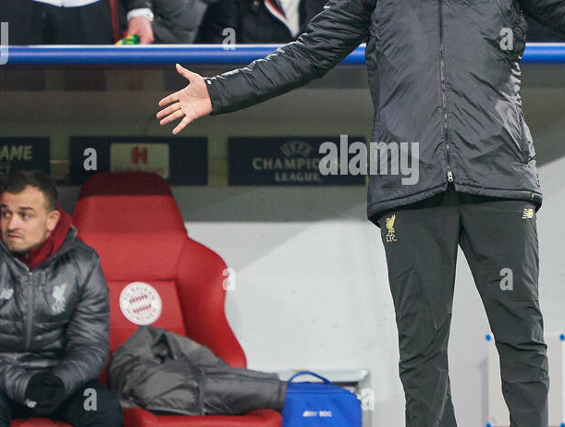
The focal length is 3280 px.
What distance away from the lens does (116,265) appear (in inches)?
545

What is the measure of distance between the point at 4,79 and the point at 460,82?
452 cm

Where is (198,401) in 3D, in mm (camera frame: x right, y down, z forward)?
(-313, 700, 12226)

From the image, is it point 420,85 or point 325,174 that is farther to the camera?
point 325,174

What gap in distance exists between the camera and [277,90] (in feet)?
29.1

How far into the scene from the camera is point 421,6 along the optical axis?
8578 mm

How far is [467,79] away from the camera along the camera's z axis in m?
8.45

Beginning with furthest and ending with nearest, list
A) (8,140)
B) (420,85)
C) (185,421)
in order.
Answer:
(8,140), (185,421), (420,85)

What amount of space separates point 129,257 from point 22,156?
0.96 m

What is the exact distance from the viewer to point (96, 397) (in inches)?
467

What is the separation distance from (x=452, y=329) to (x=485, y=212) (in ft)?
19.3

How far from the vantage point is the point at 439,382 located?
851 cm

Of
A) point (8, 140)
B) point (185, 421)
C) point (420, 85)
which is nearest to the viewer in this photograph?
point (420, 85)

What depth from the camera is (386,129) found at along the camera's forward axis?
8.52 meters

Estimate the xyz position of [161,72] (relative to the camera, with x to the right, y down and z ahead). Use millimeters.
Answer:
(-456, -530, 12358)

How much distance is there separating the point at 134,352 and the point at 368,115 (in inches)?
89.4

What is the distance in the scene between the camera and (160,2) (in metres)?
14.4

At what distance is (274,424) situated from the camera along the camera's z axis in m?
12.2

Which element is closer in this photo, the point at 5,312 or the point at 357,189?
the point at 5,312

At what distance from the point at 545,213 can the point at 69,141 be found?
216 centimetres

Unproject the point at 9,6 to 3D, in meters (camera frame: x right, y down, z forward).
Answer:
(-1.13, -0.85, 13.58)

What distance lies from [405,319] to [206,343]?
5198 mm
